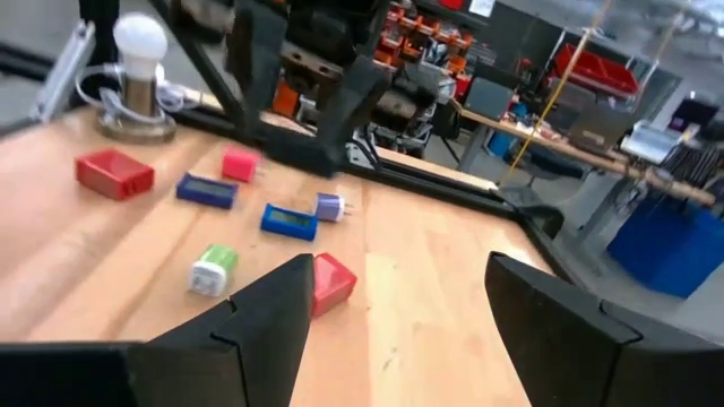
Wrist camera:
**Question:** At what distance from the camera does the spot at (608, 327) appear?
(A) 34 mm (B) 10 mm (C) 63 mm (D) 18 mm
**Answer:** C

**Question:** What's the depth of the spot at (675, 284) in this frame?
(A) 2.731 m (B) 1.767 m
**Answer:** A

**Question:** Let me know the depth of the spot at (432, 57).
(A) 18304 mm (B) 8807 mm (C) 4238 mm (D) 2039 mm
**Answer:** D

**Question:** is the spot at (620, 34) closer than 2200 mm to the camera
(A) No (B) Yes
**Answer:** A

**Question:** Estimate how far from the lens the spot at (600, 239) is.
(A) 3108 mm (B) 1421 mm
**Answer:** A

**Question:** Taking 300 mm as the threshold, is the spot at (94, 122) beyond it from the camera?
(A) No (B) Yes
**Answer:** B

